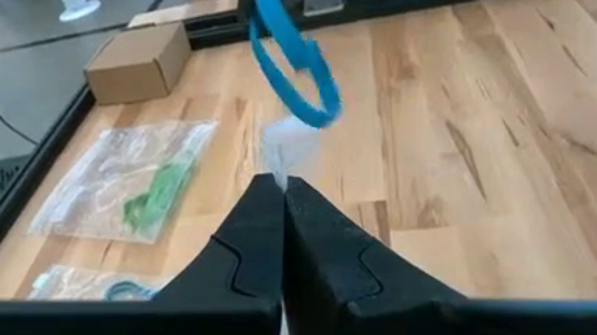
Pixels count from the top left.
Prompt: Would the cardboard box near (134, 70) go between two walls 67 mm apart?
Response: no

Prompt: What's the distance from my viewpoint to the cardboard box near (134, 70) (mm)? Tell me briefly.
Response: 615 mm or so.

